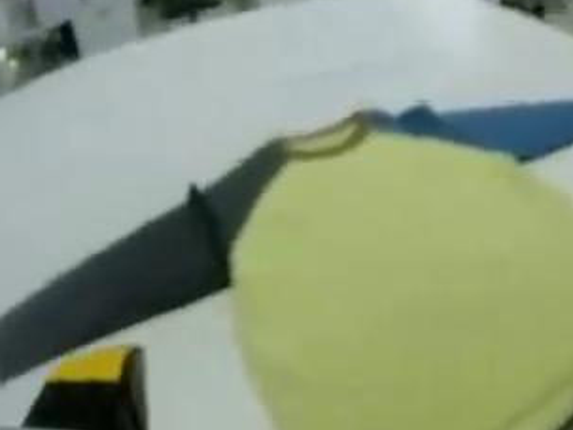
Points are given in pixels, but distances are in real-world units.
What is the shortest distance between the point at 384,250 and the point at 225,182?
0.683 ft

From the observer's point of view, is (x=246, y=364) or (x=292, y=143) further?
(x=292, y=143)

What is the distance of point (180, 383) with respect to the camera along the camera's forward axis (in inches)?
11.55

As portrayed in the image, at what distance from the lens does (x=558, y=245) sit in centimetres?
31.9

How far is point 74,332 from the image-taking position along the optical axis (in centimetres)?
34.1

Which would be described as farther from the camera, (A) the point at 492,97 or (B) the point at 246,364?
(A) the point at 492,97

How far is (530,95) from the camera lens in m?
0.536

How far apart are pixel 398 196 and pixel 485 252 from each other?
0.369 ft

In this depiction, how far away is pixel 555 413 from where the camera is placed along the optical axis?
21.1 centimetres

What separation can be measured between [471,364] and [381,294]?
0.314 feet

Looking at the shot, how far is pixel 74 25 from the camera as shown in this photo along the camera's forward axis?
1.937 m

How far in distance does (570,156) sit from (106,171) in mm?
629

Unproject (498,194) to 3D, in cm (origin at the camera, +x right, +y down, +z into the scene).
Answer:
(22.3, -2.0, 38.4)

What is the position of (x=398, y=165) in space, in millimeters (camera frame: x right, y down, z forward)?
(127, -56, 447)

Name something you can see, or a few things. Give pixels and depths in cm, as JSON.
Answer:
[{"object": "grey sleeve", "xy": [108, 288], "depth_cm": 37.6}, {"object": "blue sleeve", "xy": [515, 124], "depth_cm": 47.9}, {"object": "white table", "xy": [42, 156], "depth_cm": 61.5}]

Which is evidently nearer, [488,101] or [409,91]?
[488,101]

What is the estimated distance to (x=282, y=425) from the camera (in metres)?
0.256

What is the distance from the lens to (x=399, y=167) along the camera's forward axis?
1.456 ft
